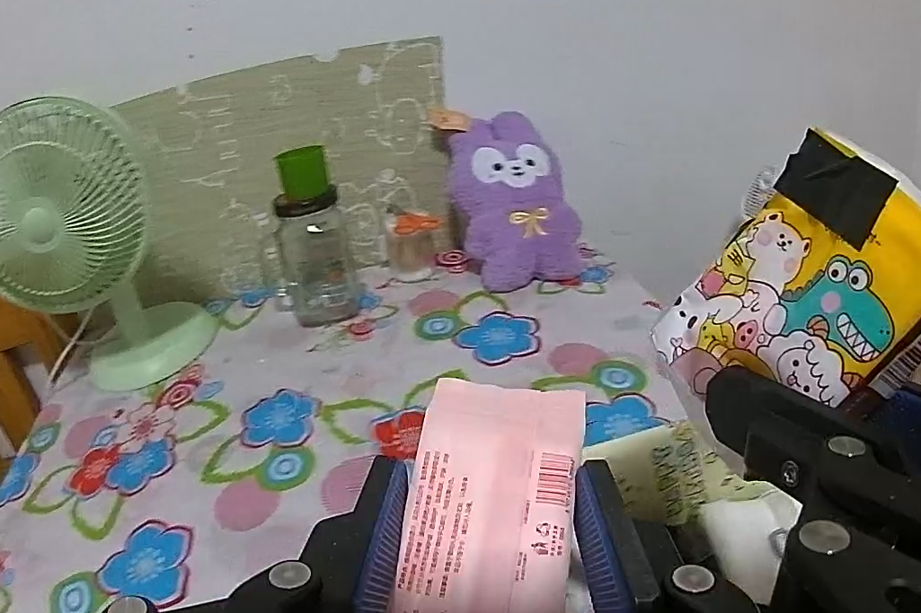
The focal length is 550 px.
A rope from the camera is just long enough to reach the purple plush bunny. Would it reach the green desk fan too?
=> yes
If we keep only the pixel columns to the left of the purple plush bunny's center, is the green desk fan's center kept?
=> yes
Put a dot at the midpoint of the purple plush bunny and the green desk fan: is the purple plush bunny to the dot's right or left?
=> right
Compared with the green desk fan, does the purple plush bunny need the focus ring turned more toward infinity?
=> yes
